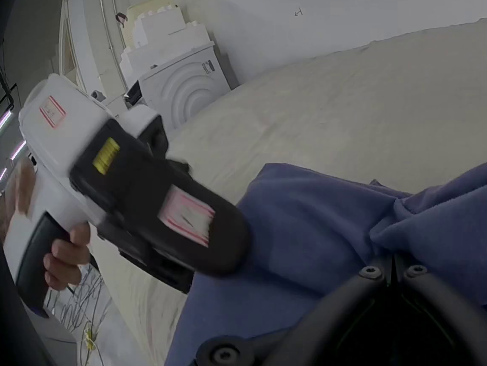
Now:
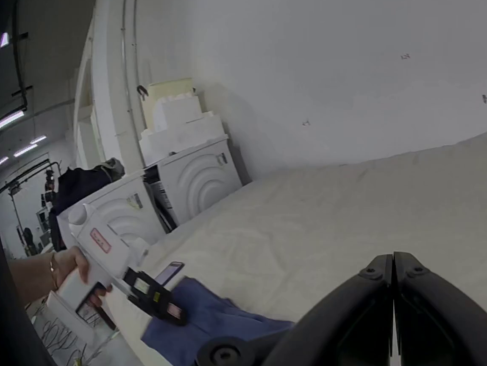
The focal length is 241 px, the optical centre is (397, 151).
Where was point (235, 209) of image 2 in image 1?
[220, 105]
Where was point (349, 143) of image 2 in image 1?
[347, 29]
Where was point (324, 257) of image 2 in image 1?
[318, 102]
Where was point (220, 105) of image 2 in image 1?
[204, 15]
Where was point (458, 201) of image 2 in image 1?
[485, 44]
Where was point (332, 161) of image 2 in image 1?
[329, 52]
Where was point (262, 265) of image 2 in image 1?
[241, 130]
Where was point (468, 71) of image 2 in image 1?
out of view
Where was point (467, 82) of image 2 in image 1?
out of view
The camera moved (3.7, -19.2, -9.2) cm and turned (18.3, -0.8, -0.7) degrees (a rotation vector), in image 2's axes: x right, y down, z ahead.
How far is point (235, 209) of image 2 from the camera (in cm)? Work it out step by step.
Match in image 1: (220, 105)
Lens distortion: too large to triangulate
Depth ≈ 88.6 cm
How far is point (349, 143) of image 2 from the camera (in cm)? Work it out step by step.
Match in image 1: (347, 29)
Lens distortion: too large to triangulate
Depth ≈ 130.3 cm
